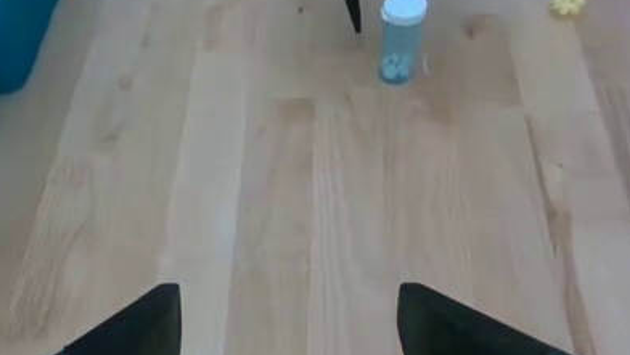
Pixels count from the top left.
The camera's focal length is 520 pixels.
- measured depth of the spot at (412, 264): 31 centimeters
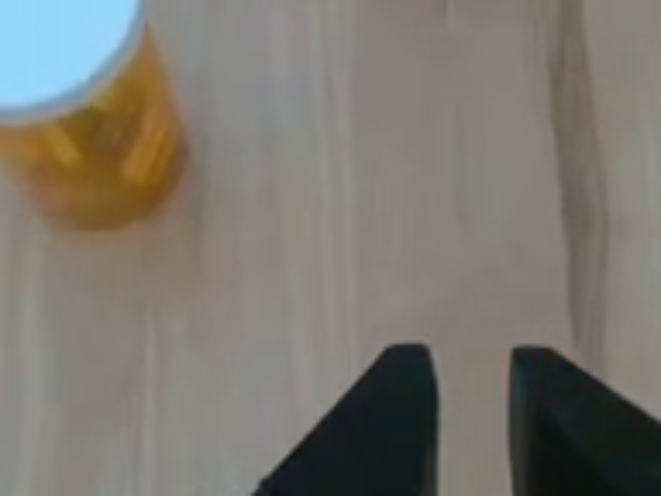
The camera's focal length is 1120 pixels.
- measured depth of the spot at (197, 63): 27 centimeters
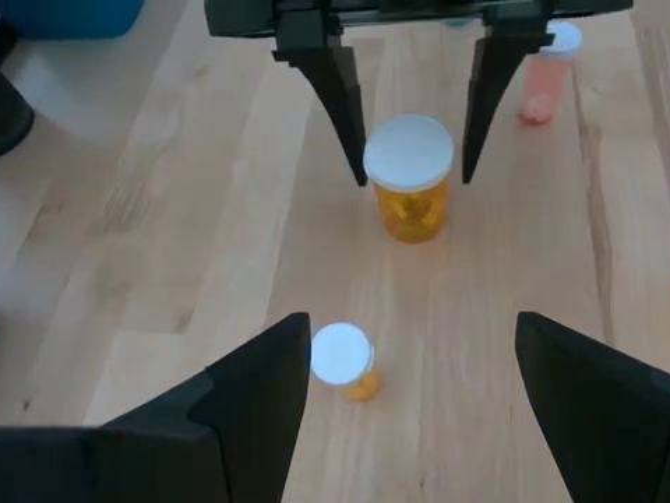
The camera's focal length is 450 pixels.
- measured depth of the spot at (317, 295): 27 centimeters
